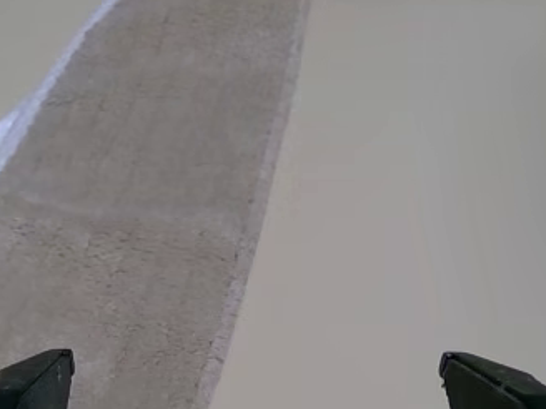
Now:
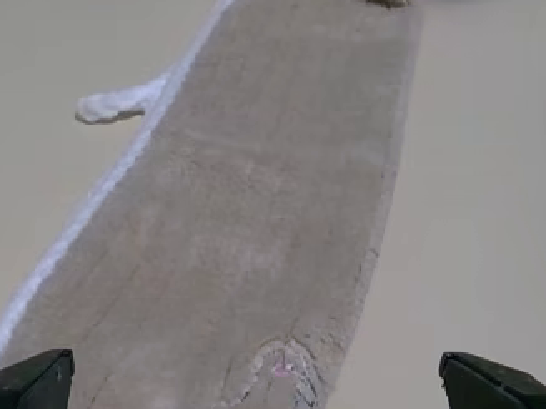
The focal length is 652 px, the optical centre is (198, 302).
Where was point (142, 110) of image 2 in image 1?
out of view
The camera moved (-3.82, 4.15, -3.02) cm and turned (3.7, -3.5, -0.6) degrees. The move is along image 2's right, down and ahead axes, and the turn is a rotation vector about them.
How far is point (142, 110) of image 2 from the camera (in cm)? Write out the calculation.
In image 1: out of view, so can't triangulate
Depth by eye: about 27.5 cm
